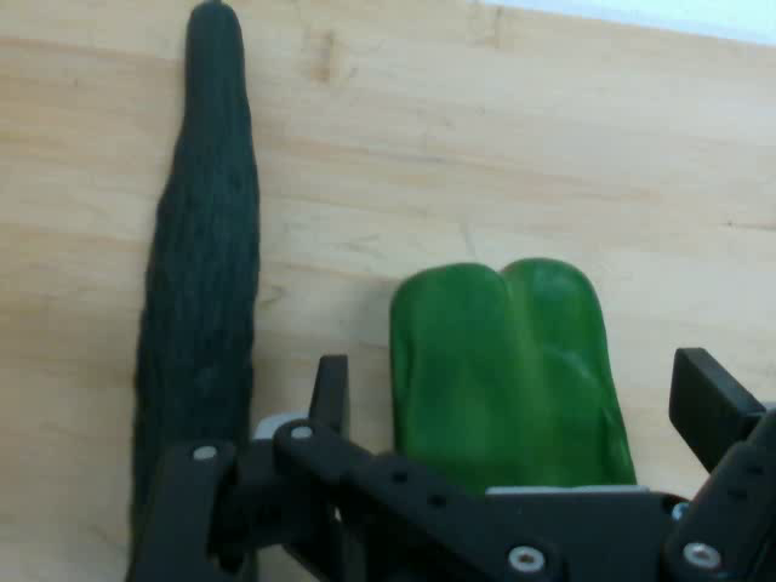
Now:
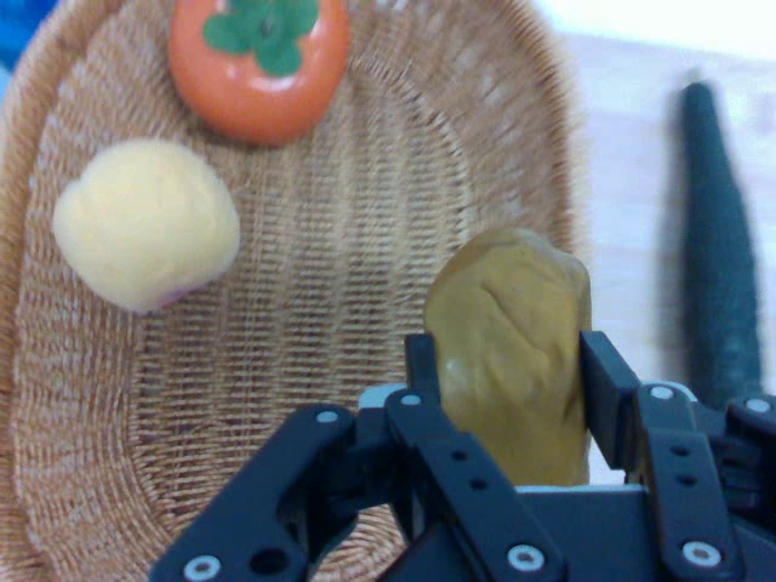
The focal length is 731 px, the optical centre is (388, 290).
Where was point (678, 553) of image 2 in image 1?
on the gripper
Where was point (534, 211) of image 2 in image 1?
out of view
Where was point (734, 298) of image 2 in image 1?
[204, 307]
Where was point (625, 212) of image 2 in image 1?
[110, 187]
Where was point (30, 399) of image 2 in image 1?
out of view
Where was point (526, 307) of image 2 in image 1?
out of view
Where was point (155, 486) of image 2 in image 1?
out of view
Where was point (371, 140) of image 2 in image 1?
out of view
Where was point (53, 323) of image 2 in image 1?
out of view
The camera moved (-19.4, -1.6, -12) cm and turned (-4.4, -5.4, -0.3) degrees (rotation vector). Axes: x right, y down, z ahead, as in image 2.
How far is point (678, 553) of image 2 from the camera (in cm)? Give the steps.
In image 1: it moves with the camera, so can't triangulate
Depth by eye ≈ 9.4 cm
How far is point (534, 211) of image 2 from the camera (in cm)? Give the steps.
In image 1: out of view, so can't triangulate
Depth by eye ≈ 33.5 cm
